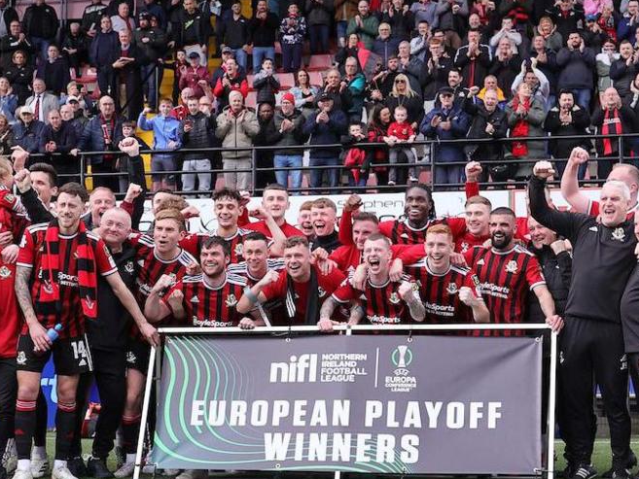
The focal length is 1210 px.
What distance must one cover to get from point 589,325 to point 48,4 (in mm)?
16918

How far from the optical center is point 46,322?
852cm

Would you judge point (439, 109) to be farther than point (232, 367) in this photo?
Yes

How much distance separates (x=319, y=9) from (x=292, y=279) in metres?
12.2

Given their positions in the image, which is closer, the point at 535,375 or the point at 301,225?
the point at 535,375

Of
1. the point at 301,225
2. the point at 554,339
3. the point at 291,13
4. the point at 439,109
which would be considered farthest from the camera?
the point at 291,13

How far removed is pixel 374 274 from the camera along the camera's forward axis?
8466 mm

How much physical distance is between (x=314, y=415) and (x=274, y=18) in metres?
12.7

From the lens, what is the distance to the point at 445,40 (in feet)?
58.9

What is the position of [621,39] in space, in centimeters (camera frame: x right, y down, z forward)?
(446, -297, 1772)

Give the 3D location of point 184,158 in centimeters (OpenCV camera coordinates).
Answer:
(-195, -116, 1753)

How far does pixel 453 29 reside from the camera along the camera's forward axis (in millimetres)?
18533

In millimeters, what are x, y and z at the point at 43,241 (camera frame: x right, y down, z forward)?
(-1939, 14, 8586)

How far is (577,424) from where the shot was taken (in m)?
8.29

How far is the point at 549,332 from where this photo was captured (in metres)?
8.26

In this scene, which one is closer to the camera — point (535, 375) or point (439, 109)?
point (535, 375)

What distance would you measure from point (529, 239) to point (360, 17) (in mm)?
10668

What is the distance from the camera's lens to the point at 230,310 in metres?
8.88

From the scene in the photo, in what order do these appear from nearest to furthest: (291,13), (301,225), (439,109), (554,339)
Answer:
(554,339) → (301,225) → (439,109) → (291,13)

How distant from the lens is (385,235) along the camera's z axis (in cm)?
950

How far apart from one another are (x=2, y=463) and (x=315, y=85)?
1156cm

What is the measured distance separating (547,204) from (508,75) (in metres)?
8.96

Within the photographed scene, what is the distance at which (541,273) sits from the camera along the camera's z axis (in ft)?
28.2
